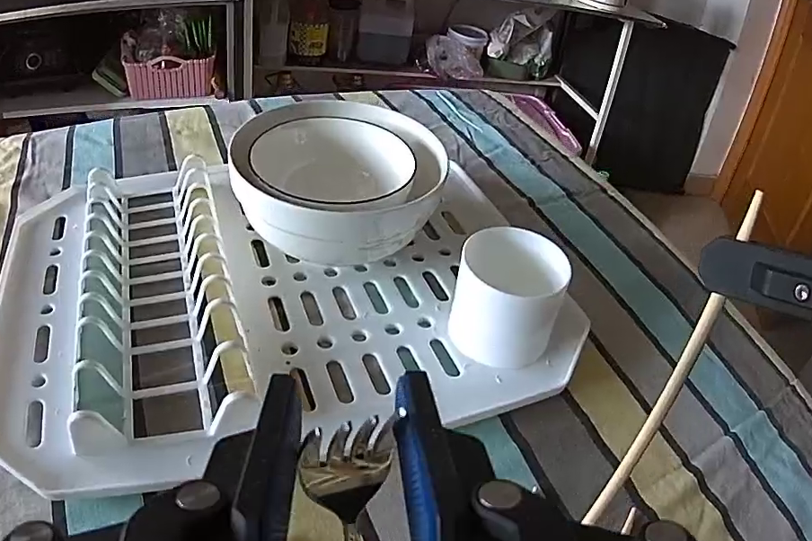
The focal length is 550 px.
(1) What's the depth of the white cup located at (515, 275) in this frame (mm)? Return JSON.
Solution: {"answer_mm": 342}
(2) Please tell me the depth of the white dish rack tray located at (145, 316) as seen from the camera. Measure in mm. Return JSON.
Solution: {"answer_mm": 347}
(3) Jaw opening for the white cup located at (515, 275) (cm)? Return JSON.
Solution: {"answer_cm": 6.3}
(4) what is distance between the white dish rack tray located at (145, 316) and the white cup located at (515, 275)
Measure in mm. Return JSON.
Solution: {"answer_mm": 242}
